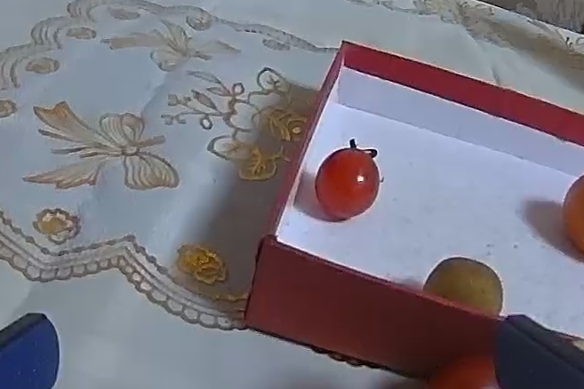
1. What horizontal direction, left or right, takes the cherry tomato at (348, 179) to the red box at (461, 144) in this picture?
right
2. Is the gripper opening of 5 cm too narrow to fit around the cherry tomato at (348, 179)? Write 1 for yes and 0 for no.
0
